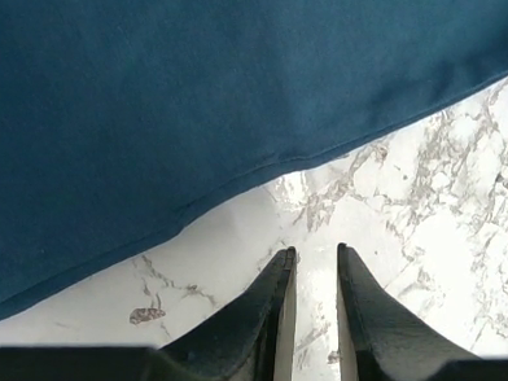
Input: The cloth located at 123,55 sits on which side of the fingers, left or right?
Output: left
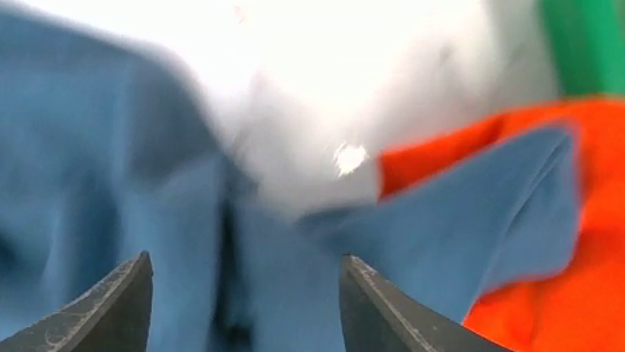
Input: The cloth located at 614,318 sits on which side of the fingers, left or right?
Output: right
